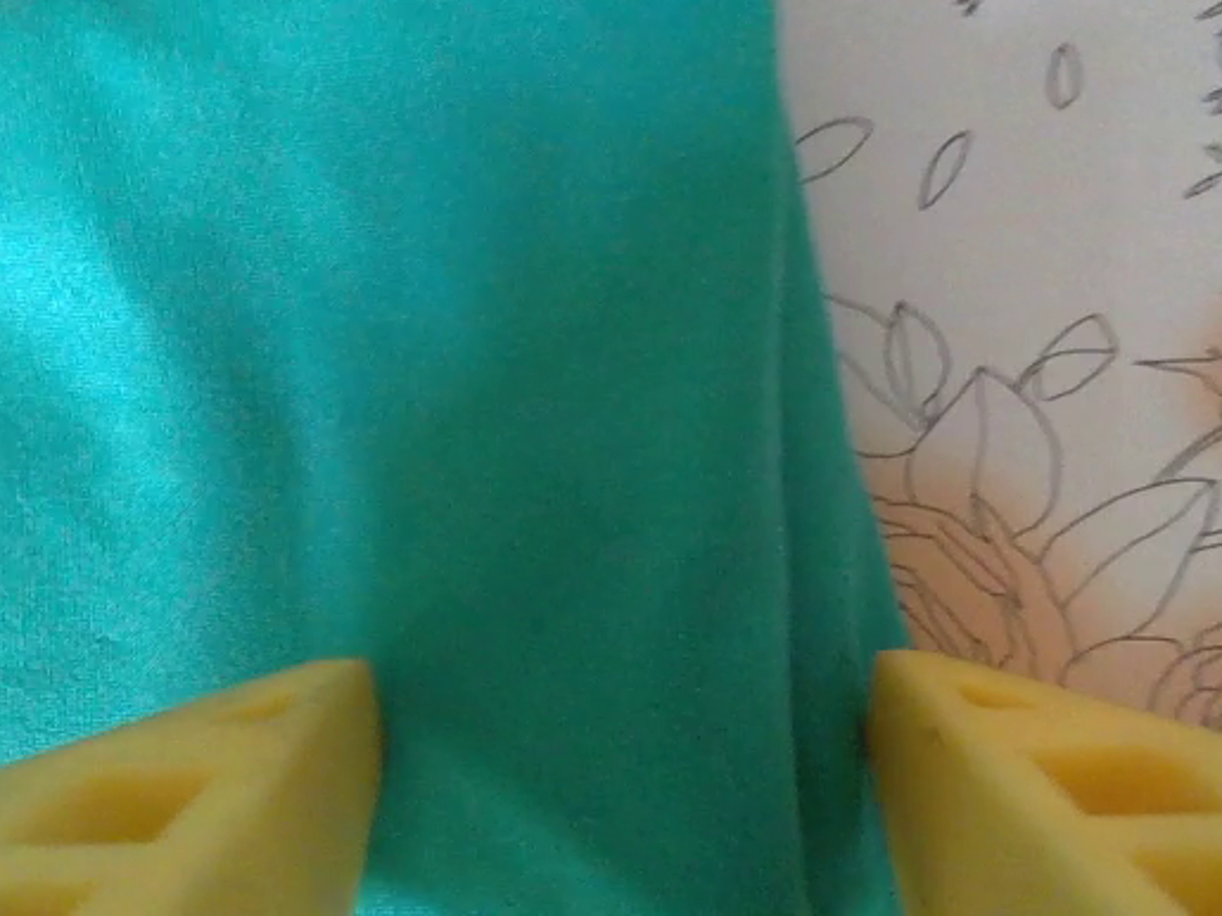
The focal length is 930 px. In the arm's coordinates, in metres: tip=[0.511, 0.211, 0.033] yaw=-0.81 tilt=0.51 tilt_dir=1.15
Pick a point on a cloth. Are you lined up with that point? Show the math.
Cloth: pixel (354, 300)
Going straight down, the gripper lands at: (623, 698)
Error right in the image ≈ -0.026 m
Error up in the image ≈ 0.040 m
Image right, in the arm's axes = (cos(yaw), sin(yaw)) = (cos(-0.81), sin(-0.81)) = (0.689, -0.724)
Image up, in the arm's axes = (-sin(yaw), cos(yaw)) = (0.724, 0.689)
Move = error right × image right + error up × image up = -0.026 × (0.689, -0.724) + 0.040 × (0.724, 0.689) = (0.011, 0.046) m
Target = tip + move = (0.511, 0.211) + (0.011, 0.046) = (0.522, 0.257) m
Distance to move = √(0.011² + 0.046²) = 0.047 m
Lined up (within 0.02 m)? 0.047 ≥ 0.02, so no
